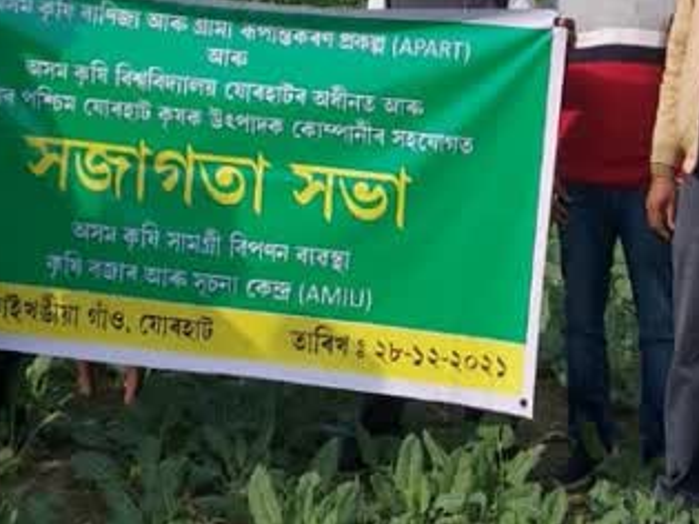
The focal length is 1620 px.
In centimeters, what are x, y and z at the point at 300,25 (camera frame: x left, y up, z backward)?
(16, 78, -528)

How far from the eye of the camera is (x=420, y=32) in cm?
524

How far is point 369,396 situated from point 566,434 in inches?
32.9

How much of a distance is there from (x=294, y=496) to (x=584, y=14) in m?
1.84

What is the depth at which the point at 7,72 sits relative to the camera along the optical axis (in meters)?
5.32

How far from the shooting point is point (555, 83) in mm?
5144

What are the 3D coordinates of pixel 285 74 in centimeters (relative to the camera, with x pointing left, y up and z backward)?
(21, 62, -528)

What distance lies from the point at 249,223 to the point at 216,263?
0.17 m

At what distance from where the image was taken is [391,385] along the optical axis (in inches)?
208

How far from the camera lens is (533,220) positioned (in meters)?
5.23

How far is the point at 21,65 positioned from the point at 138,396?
1267mm

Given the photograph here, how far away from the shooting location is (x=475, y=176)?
5261mm

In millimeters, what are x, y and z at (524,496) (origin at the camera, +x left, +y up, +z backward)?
(-521, -699, -4955)

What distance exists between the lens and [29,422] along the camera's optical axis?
5540 mm

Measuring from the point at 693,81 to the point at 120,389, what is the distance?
239 centimetres

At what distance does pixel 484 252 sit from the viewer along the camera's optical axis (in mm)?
5260

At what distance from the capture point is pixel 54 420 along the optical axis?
5527mm

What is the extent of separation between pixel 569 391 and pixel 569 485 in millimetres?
313
